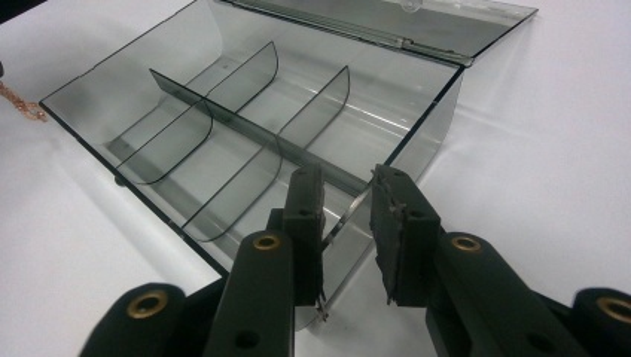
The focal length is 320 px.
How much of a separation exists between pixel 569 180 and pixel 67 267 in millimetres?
248

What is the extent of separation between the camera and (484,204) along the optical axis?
0.146 metres

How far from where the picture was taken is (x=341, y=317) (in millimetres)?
128

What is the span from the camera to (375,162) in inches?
6.61

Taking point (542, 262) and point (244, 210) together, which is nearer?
point (542, 262)

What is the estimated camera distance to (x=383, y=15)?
248 millimetres

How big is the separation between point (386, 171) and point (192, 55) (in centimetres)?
19.6

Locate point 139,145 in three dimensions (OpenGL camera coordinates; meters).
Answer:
(-0.113, 0.021, -0.208)

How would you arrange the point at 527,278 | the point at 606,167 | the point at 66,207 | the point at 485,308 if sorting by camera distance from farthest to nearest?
the point at 66,207, the point at 606,167, the point at 527,278, the point at 485,308

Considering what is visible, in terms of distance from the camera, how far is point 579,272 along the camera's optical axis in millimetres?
123

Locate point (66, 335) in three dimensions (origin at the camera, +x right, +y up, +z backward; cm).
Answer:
(-11.2, -7.1, -14.4)

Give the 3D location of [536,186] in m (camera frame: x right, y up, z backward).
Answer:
(0.101, -0.004, -0.146)

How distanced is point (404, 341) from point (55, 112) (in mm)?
213

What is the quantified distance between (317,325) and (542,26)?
9.09 inches

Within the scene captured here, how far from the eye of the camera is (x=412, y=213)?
7.3cm

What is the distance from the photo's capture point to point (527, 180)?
149 mm

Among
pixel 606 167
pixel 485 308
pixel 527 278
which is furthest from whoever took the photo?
pixel 606 167

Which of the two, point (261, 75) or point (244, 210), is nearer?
point (244, 210)

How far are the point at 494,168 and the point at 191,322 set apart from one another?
0.488ft

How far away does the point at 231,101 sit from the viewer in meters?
0.204

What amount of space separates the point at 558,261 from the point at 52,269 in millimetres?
236

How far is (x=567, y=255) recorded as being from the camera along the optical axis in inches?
5.03
